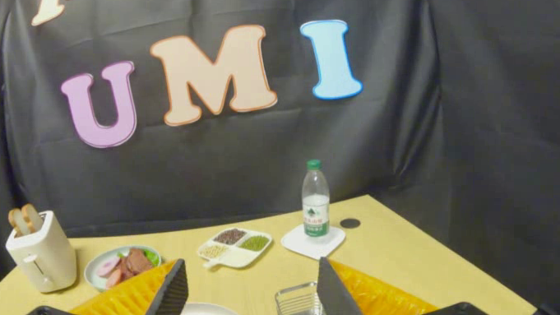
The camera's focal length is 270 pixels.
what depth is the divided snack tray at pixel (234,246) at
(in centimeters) 64.7 cm.
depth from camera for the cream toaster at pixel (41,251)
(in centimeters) 37.6 cm.
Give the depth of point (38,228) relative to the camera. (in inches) 17.4 in.
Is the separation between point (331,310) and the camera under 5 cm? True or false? False.
